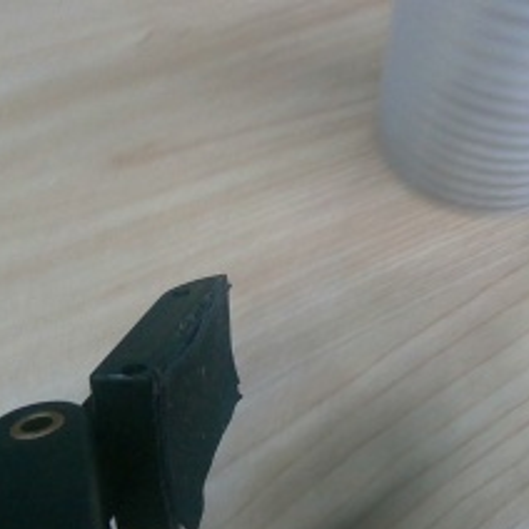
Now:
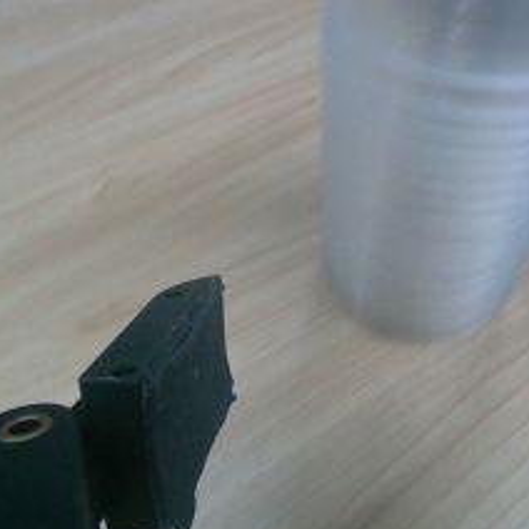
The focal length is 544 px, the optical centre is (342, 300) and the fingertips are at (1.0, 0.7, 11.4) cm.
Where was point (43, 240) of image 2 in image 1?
[81, 77]
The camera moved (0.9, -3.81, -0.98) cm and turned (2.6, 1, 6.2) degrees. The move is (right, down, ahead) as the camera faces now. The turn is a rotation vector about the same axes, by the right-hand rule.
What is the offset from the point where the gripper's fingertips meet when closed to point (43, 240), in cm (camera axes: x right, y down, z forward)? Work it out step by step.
In image 1: (81, 77)
Lens distortion: small
With the camera's turn undone = (81, 77) rotated by (-2.6, -1, -6.2) degrees = (52, 133)
Shift in y = 133 - 240 = -107 px
Pixels from centre = 133 - 300 = -167 px
Depth = (focal length · move down - pixels from centre · move ahead) / shift = (544 · (-3.81) - (-167) · (-0.98)) / (-107) = (-2072.64 - 163.66) / (-107) = -2236.3 / (-107) = 20.9 cm
Right of the camera = (x - centre x) · depth / focal length = (43 - 342) · 20.9 / 544 = -11.5 cm
Down from the camera = (y - centre y) · depth / focal length = (240 - 300) · 20.9 / 544 = -2.3 cm
Offset = (right, down, depth) - fingertips = (-11.5, -2.3, 20.9) - (1.0, 0.7, 11.4) = (-12.5, -3.0, 9.5) cm
Between the fingers? no
